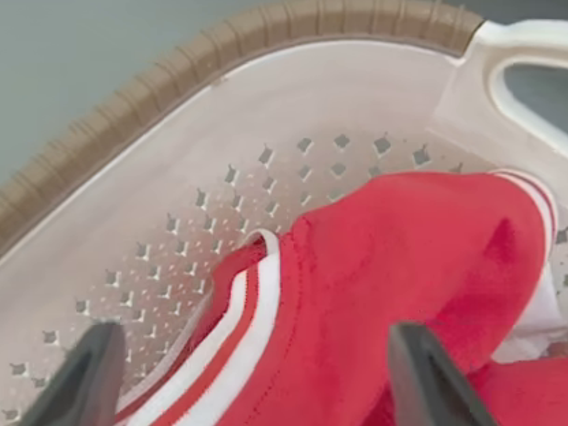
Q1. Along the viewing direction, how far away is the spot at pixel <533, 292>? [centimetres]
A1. 19.9 centimeters

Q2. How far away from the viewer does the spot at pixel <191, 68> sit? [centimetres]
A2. 18.6 centimeters

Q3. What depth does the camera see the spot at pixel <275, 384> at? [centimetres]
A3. 17.4 centimeters

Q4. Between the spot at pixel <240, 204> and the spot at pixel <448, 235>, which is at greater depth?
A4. the spot at pixel <240, 204>

